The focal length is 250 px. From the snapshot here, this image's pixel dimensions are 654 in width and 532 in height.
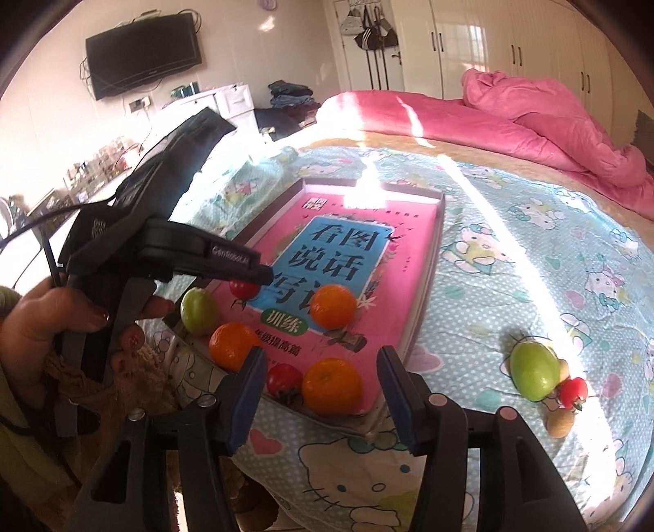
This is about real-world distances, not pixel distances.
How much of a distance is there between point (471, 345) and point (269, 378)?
166 millimetres

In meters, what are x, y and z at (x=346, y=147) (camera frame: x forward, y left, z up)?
(0.553, -0.055, 0.343)

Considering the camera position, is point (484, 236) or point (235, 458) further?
point (484, 236)

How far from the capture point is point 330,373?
154mm

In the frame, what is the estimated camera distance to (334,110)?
73.6cm

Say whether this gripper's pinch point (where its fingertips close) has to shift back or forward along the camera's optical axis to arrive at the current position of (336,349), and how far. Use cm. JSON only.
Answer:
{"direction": "forward", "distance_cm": 7.1}

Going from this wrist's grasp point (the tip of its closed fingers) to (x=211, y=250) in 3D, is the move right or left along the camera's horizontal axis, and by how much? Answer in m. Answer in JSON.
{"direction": "left", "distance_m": 0.060}

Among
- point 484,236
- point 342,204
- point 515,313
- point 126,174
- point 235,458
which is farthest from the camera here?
point 126,174

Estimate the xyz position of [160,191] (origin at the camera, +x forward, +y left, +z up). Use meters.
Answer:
(0.100, 0.083, 0.048)

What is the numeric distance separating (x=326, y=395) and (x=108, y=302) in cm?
13.8

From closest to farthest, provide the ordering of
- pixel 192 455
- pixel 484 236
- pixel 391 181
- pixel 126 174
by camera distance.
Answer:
pixel 192 455 < pixel 484 236 < pixel 391 181 < pixel 126 174

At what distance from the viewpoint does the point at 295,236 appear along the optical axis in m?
0.315

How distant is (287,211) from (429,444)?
0.348 m

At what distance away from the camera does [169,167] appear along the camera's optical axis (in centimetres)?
10.2

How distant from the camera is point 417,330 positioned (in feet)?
0.574

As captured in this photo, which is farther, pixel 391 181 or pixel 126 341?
pixel 391 181

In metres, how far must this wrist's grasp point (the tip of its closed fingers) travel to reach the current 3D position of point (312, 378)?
0.035

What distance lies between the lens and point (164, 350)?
9.15 inches

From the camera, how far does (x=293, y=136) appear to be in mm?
791

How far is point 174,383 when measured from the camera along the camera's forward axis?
214 millimetres

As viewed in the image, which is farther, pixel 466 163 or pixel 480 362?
pixel 466 163

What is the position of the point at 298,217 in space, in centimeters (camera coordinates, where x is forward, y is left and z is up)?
(34.3, 3.6, 9.6)

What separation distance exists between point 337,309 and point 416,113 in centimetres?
73.9

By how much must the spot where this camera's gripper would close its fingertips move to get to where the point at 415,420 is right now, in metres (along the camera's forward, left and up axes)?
(-0.060, -0.028, -0.006)

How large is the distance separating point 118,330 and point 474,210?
42.4cm

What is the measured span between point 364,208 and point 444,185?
0.581 feet

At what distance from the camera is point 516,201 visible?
32.6 centimetres
